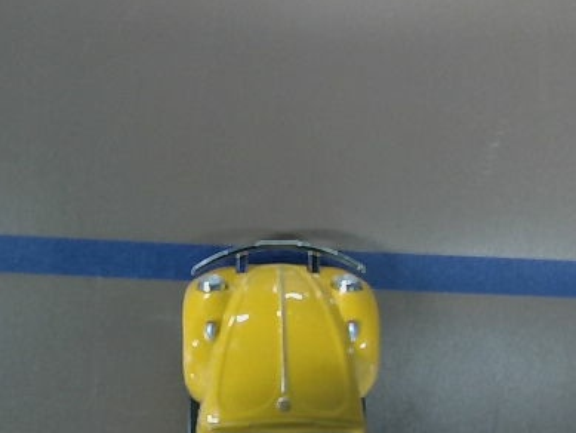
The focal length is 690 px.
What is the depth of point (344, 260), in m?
0.184
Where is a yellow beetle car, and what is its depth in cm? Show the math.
Location: (279, 331)
Opposite edges: (196, 420), (363, 420)
Size in pixels = 363 - 196 = 167 px
Actual size ≈ 3.6 cm
Distance = focal length × actual size / size in pixels = 690 × 3.6 / 167 = 14.9 cm
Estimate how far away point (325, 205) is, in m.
0.186
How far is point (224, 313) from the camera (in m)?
0.159
